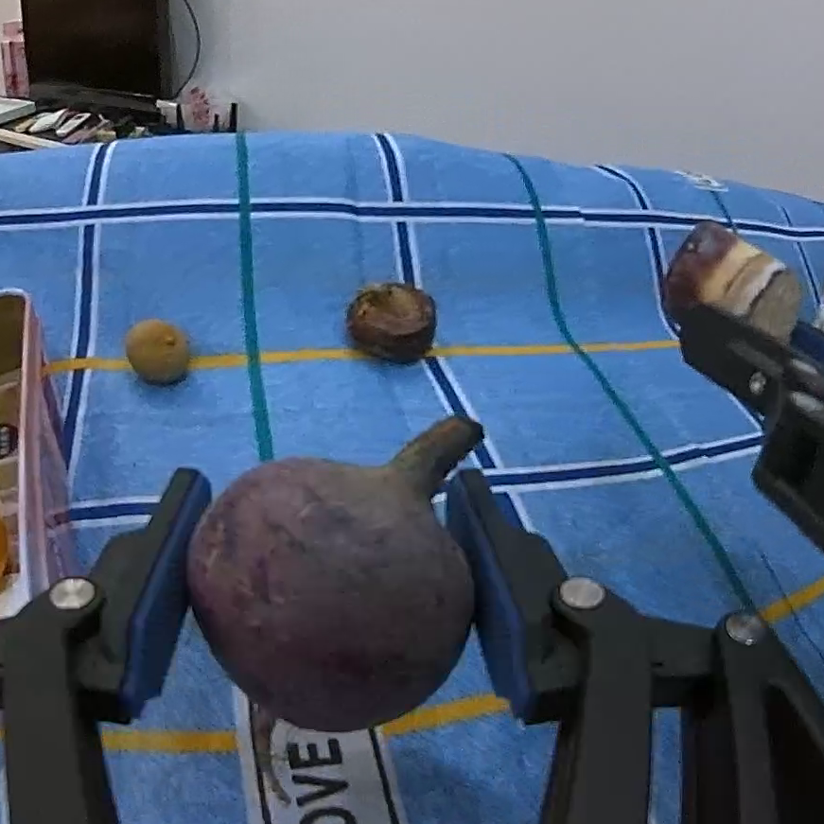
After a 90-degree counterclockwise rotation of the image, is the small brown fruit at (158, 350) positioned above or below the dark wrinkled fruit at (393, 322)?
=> below
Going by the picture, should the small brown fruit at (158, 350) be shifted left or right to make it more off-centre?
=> left
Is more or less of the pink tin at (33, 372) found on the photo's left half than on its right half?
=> more
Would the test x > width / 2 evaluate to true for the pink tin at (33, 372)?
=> no
